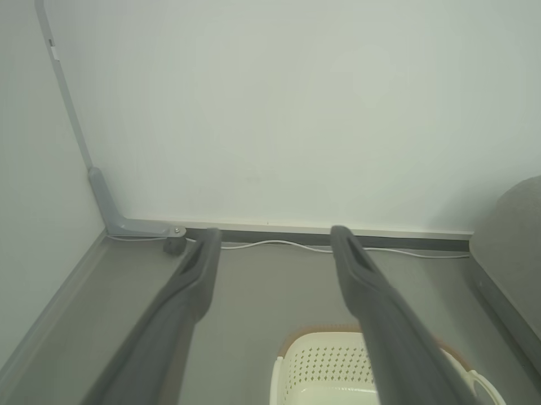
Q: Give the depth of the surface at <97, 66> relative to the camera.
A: roughly 57.6 cm
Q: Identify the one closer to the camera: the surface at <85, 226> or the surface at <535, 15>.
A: the surface at <535, 15>
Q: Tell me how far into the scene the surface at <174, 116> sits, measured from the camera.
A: roughly 63.3 cm
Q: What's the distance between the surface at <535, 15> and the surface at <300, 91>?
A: roughly 47.4 cm
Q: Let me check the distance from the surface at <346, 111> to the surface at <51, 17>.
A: roughly 61.3 cm
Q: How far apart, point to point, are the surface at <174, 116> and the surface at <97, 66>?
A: roughly 17.5 cm
